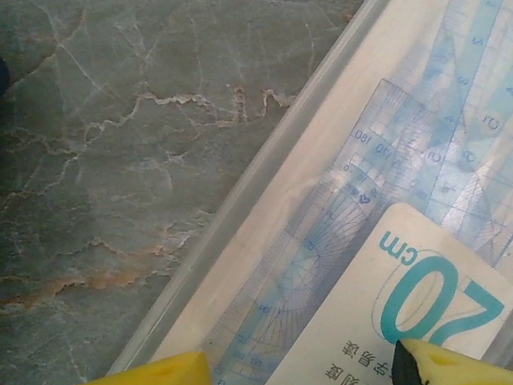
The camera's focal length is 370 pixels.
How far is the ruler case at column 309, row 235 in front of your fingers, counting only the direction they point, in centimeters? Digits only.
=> 1.4
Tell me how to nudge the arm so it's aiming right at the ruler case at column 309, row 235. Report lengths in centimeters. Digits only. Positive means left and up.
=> (-0.2, 2.9)
